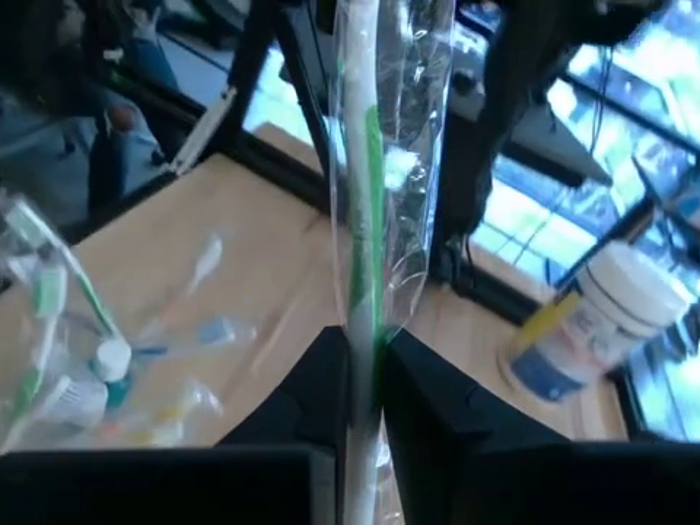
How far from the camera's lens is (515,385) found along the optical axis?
62.7cm

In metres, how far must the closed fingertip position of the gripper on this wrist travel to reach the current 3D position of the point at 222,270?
0.47

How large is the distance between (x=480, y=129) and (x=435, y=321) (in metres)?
0.26

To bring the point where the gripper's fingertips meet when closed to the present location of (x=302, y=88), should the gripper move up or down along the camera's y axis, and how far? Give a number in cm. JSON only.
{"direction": "up", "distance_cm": 26.3}

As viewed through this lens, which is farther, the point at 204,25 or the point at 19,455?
the point at 204,25

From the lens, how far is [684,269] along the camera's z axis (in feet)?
9.25

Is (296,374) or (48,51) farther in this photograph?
(48,51)

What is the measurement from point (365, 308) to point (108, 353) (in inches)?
10.90

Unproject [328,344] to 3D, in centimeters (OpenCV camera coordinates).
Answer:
(-0.4, 1.6, 9.3)

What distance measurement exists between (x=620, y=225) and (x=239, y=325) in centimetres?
261.3

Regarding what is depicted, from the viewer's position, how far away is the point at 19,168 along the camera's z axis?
1.59m

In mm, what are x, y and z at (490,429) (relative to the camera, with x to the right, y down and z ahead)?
(18, 22, 62)

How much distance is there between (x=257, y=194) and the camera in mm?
699

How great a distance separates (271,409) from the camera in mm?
66

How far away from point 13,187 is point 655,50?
343.3 cm

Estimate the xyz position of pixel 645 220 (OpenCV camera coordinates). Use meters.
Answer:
(1.511, -0.213, 2.487)

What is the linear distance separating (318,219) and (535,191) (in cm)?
290.5

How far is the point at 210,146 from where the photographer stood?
0.71 m

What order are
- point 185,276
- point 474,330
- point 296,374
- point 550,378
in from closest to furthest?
point 296,374
point 185,276
point 550,378
point 474,330

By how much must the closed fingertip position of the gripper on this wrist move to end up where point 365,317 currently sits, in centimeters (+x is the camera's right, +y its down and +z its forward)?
(-0.1, -0.7, -1.1)

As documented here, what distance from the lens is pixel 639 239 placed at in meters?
2.78

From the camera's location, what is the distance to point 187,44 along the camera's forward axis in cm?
300.6

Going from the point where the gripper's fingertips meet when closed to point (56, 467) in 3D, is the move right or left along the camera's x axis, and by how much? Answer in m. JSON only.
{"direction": "left", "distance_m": 0.025}

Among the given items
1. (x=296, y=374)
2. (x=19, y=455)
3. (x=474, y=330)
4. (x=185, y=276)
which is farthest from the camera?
(x=474, y=330)

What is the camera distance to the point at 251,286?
558 millimetres

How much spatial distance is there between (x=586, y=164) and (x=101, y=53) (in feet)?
3.33

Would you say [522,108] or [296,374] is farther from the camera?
[522,108]
